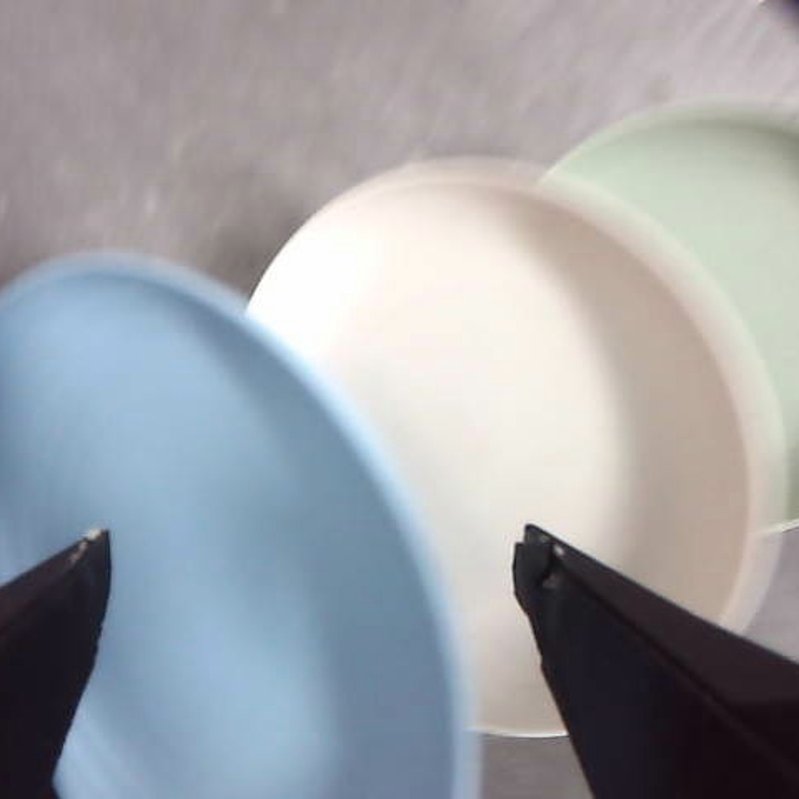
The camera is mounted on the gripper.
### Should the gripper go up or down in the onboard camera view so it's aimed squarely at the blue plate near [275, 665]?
Down

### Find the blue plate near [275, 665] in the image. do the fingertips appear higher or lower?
Higher

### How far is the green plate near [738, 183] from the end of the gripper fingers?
0.323 meters

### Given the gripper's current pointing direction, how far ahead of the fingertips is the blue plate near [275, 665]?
0.058 meters

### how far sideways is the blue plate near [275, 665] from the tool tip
Left 0.011 meters

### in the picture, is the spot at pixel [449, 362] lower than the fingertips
No

